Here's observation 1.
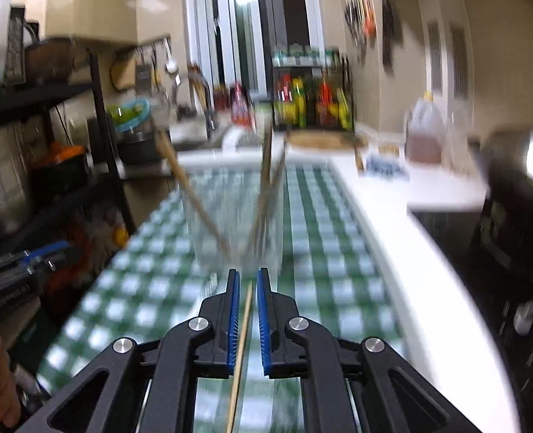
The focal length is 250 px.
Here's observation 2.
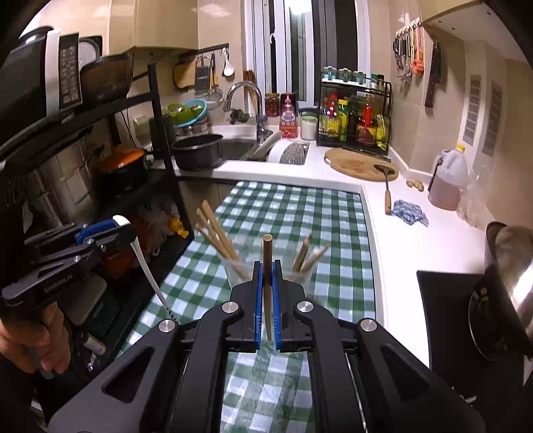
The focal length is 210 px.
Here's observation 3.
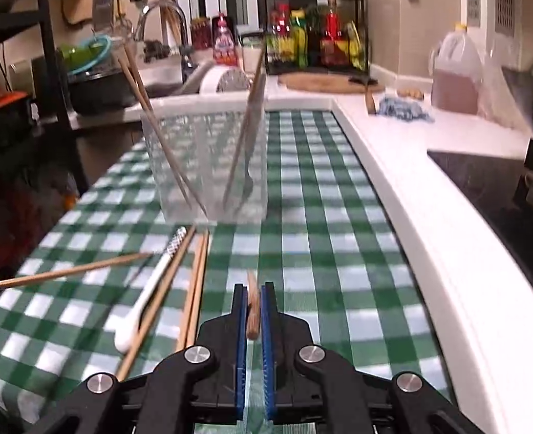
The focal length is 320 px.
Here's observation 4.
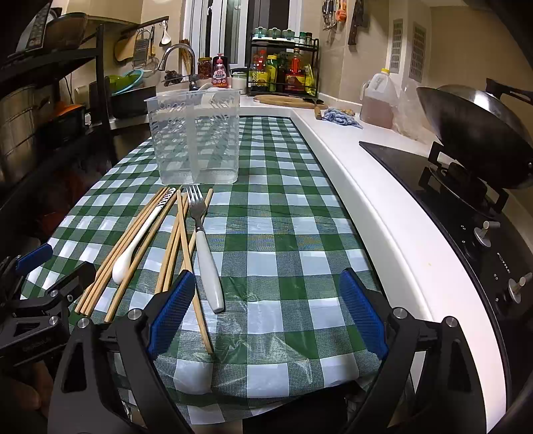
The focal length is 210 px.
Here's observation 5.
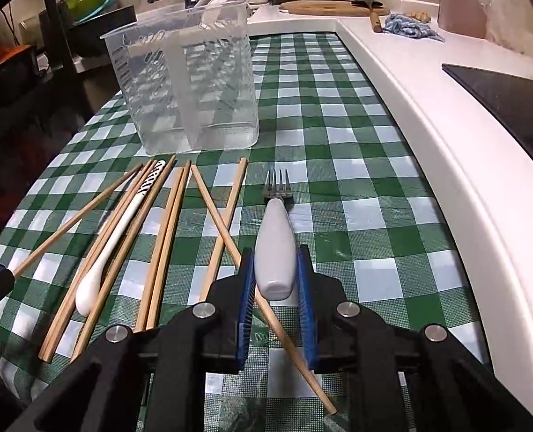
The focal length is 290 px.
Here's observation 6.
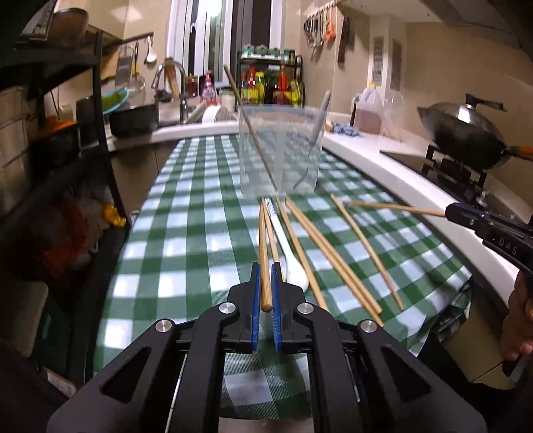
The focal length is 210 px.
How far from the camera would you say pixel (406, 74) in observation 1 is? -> Close to 28.0 inches.
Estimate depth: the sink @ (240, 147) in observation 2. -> Somewhere near 43.4 inches.
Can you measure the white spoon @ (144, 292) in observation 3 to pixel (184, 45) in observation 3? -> My estimate is 44.7 inches.
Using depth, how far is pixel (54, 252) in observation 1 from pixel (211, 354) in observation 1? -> Straight line: 7.1 inches.
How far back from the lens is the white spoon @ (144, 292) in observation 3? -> About 11.5 inches from the camera.
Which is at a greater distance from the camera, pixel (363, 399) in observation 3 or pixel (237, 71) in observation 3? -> pixel (237, 71) in observation 3
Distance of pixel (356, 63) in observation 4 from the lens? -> It's about 25.3 inches away.
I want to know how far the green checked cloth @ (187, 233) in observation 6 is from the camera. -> Roughly 10.4 inches from the viewpoint.
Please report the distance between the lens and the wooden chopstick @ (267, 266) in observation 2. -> Its depth is about 4.7 inches.
